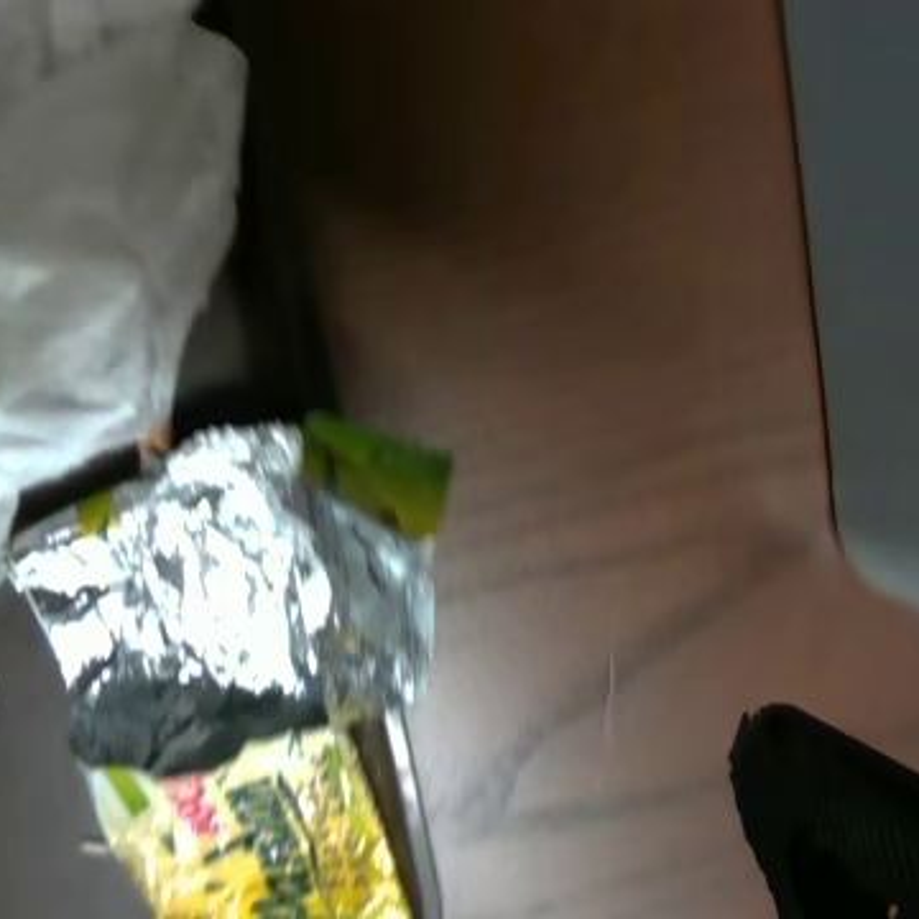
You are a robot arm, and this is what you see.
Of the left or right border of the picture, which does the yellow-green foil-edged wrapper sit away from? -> Right
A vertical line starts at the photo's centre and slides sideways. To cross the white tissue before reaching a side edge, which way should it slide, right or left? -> Left
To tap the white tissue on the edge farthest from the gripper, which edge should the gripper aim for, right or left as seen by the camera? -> Left
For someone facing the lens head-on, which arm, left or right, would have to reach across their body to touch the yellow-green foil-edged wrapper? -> Left
